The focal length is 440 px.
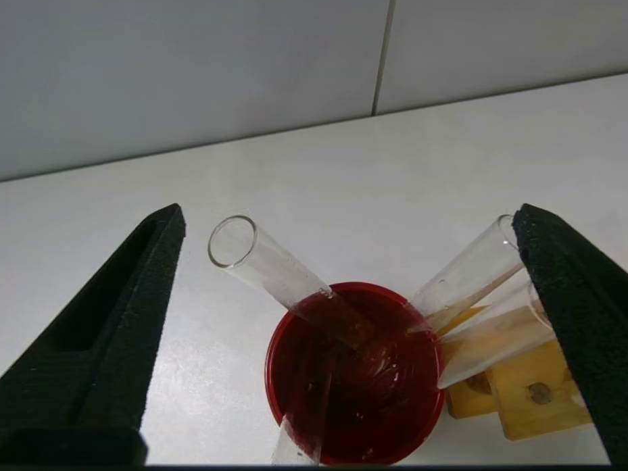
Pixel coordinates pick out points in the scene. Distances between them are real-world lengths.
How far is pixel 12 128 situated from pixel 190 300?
16.0cm

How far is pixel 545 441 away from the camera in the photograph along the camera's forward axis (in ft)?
0.873

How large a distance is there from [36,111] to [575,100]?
15.01 inches

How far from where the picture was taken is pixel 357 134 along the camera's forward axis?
0.333m

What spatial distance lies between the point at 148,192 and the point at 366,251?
0.168 meters

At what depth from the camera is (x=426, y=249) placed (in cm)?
30.5

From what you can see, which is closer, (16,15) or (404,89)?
(16,15)

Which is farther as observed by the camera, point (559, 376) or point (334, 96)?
point (334, 96)

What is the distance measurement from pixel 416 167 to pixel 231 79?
0.146 m

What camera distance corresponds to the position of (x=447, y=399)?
27.4 centimetres

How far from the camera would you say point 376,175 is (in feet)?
1.057

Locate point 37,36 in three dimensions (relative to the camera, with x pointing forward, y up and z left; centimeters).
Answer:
(21.6, 9.9, 13.8)

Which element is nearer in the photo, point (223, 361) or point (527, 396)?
point (527, 396)

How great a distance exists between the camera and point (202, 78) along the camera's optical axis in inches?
10.41

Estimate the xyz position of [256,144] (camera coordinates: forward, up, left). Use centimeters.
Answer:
(33.4, 6.9, 4.4)

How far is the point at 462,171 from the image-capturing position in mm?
320

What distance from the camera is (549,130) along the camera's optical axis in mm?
327
